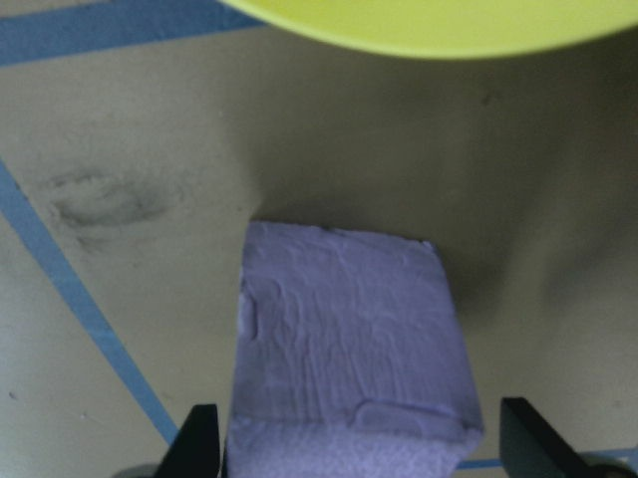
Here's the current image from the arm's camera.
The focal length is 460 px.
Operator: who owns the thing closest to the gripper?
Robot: Can't tell from the photo
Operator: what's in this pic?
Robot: A close-up of a purple, block-like object between dark gripper tips on a greyish-tan surface marked with blue tape, with part of something yellow-green and curved at the top.
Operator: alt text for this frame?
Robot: Purple block near gripper fingertips
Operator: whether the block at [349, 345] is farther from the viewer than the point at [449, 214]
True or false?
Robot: false
